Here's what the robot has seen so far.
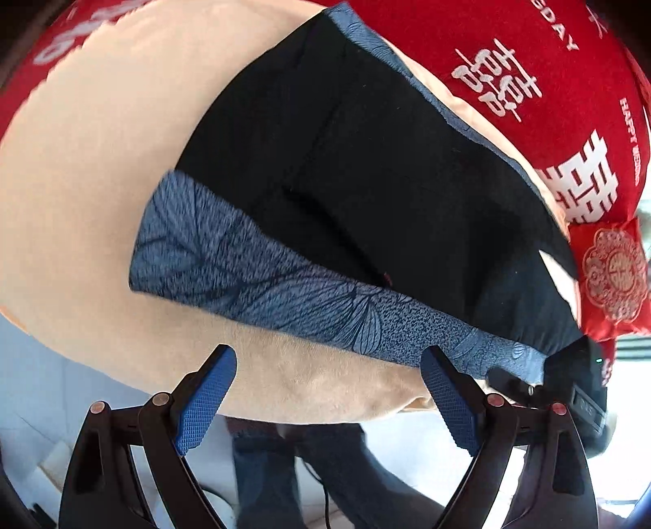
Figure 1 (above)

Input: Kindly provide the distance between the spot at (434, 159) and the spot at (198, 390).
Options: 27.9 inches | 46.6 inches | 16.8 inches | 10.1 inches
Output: 10.1 inches
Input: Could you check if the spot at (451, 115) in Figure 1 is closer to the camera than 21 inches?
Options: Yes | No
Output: Yes
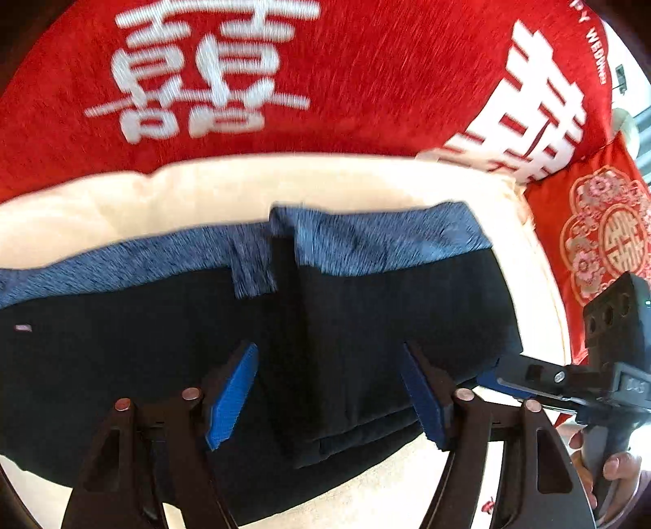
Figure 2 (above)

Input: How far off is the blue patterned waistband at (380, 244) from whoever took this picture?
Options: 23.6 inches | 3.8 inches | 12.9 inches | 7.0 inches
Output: 7.0 inches
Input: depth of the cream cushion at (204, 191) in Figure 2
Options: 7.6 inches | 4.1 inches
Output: 7.6 inches
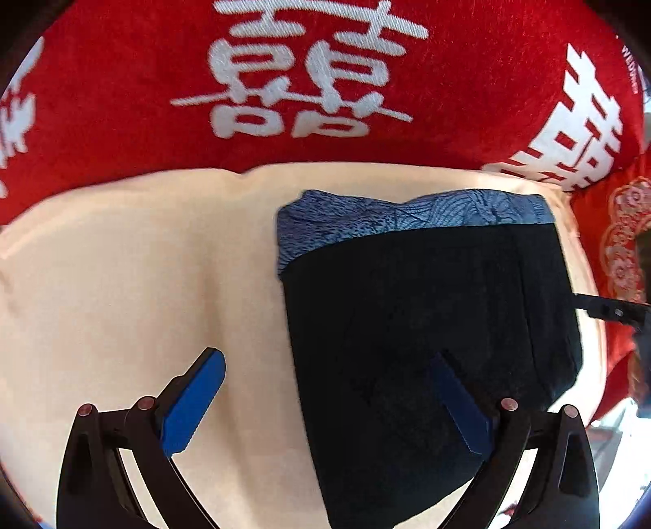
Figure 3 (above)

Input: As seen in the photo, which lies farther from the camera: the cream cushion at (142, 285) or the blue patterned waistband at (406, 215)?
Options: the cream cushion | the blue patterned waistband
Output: the cream cushion
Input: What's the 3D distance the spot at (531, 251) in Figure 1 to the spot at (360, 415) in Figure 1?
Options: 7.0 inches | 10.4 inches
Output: 10.4 inches
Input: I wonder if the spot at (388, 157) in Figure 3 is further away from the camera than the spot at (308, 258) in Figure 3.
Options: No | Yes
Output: Yes
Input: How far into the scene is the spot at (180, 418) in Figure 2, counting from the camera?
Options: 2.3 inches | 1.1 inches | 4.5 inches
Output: 2.3 inches
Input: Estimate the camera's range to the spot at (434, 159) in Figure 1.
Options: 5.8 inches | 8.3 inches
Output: 8.3 inches
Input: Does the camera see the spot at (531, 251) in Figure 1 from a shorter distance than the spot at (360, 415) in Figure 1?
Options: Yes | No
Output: No
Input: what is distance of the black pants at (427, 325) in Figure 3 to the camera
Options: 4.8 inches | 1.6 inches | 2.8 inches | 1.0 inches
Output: 4.8 inches
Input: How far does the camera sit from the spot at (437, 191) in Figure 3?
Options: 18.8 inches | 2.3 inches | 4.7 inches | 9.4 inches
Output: 9.4 inches
